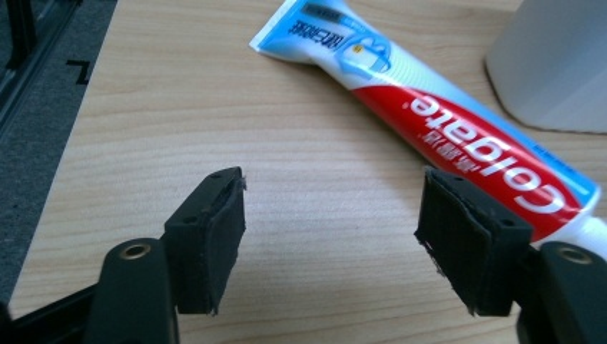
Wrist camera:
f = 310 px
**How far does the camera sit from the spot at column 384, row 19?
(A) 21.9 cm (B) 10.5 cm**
(A)

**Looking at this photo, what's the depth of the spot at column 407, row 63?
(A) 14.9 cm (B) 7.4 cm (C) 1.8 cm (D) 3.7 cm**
(A)

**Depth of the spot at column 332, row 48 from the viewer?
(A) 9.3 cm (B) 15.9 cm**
(B)

